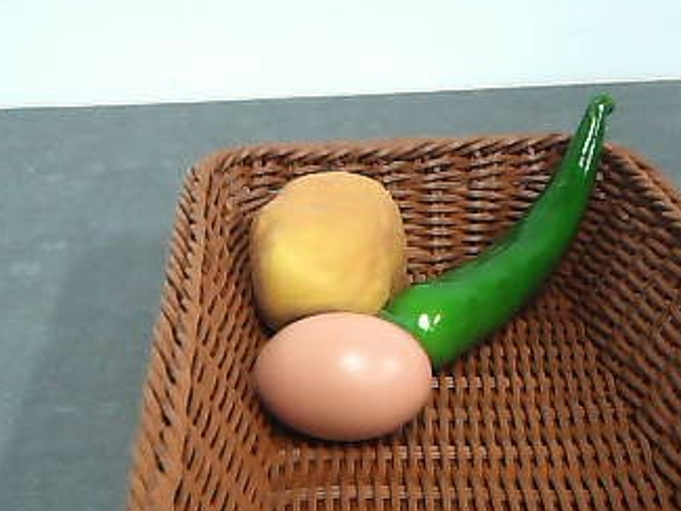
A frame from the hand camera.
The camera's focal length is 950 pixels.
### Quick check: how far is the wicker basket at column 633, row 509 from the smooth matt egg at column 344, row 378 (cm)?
roughly 9.9 cm

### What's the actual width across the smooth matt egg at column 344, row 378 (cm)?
Something like 5.8 cm.

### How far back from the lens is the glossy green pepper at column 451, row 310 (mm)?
Estimated at 353 mm.

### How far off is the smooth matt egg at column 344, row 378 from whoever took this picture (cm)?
Roughly 30.7 cm from the viewpoint.

